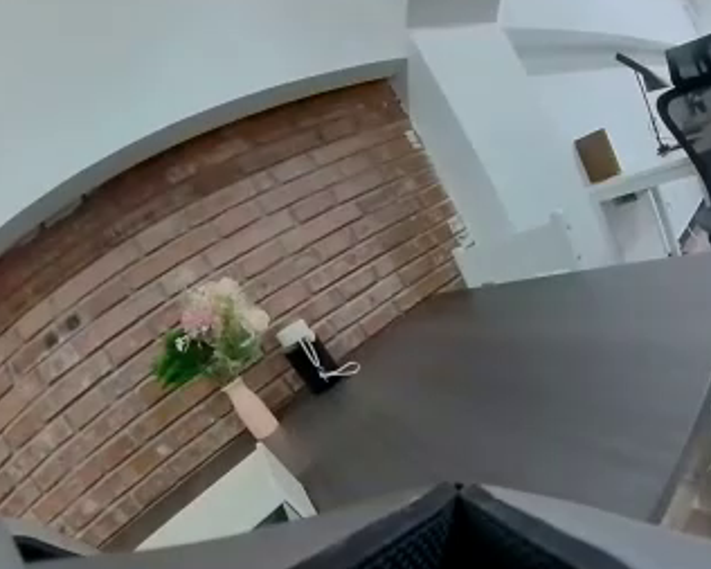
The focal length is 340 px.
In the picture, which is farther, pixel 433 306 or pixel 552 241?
pixel 433 306

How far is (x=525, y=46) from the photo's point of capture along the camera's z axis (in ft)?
4.060

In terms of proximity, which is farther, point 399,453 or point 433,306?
point 433,306

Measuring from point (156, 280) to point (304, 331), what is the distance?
0.392 metres

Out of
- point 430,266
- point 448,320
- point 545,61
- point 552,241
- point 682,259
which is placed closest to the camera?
point 682,259

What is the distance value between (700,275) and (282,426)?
77.0 cm

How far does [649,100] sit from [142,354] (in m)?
2.167

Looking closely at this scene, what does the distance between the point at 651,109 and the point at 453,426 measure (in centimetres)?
179.7

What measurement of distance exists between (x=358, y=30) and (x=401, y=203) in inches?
20.61

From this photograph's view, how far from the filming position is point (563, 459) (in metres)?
0.204

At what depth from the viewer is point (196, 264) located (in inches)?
33.24

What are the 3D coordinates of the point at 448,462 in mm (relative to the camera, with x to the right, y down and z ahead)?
(83, 172, 292)

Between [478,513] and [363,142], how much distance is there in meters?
1.055

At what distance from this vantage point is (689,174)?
0.839 meters

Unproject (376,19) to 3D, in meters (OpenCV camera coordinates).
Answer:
(0.018, -0.793, 0.907)

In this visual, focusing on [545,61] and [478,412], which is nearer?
[478,412]

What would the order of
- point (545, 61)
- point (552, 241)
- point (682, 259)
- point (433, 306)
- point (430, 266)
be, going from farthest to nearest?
point (545, 61), point (430, 266), point (433, 306), point (552, 241), point (682, 259)

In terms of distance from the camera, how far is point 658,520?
0.121m

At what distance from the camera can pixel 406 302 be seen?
3.246ft

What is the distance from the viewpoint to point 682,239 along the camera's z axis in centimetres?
162.2

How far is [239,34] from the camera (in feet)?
2.582

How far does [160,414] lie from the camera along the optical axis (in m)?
0.771

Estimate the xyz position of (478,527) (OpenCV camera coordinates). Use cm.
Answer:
(3.2, 7.1, 7.9)
